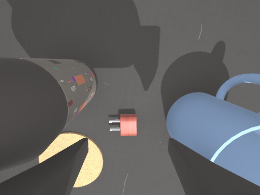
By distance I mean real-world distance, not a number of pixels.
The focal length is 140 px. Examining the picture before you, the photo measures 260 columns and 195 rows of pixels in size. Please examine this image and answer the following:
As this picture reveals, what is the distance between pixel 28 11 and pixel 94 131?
0.181 meters

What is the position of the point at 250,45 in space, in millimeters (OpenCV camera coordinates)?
(166, -72, 196)

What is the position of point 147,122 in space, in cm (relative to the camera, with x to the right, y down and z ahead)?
(2.7, 3.8, 21.9)

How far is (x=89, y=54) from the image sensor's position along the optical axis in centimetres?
19.2

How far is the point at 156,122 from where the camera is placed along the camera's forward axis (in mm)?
220

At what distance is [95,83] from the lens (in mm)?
182

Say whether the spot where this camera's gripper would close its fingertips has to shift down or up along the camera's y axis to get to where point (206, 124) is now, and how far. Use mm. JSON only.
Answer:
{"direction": "up", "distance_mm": 18}

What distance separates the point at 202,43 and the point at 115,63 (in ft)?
0.399

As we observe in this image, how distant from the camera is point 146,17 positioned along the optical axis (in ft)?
0.600

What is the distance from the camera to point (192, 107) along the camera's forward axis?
170 millimetres

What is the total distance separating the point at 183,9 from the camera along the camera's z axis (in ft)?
0.597

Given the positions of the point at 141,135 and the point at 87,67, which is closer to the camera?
the point at 87,67

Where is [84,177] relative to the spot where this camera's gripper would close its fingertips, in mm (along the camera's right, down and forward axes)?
(-73, 89, 104)

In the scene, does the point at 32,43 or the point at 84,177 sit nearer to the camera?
the point at 32,43

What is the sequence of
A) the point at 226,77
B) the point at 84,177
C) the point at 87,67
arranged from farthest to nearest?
the point at 84,177 > the point at 226,77 > the point at 87,67

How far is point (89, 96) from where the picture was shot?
0.516 ft

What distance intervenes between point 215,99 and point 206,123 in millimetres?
53

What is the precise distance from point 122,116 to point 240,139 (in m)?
0.157

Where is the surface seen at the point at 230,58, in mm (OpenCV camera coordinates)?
(141, -55, 199)

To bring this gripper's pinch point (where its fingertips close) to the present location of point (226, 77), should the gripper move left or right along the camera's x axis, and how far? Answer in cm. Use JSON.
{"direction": "right", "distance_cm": 14.1}

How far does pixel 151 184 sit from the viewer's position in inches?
9.79

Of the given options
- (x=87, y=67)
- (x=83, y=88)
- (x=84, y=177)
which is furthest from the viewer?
(x=84, y=177)

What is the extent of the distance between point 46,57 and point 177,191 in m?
0.304

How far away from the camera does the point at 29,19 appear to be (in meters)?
0.179

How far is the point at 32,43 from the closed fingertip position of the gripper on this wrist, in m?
0.178

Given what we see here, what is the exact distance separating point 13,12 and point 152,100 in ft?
0.693

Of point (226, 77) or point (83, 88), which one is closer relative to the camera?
point (83, 88)
